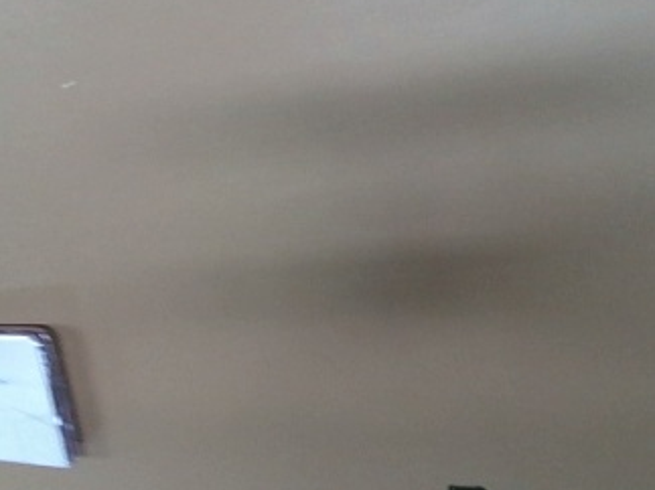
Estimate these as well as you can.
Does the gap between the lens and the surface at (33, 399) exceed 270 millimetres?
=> yes
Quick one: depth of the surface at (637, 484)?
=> Somewhere near 39.5 centimetres.
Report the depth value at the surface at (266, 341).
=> Around 41.3 centimetres.
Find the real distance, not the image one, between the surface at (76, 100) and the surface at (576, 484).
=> That's roughly 31.6 centimetres.
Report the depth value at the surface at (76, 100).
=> It's 39.0 centimetres away.
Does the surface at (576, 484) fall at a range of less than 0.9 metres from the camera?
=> yes
